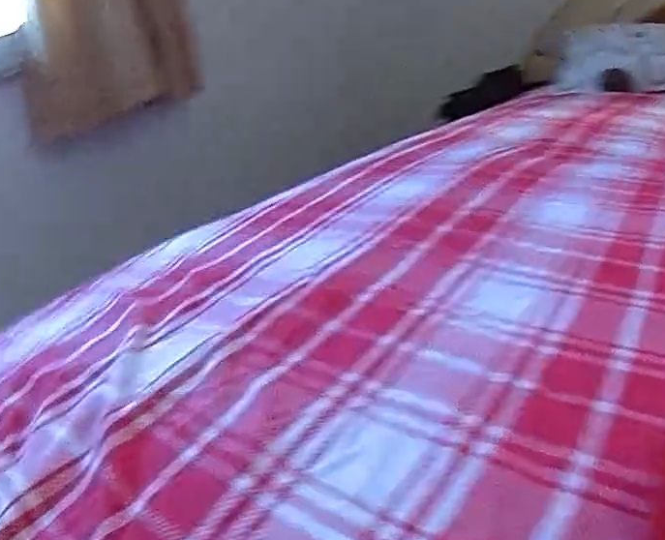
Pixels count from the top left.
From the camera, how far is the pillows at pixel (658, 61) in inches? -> 43.4
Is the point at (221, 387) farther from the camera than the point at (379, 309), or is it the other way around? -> point at (379, 309)
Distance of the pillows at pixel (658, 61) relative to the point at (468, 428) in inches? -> 47.2
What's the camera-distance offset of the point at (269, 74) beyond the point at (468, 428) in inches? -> 54.3
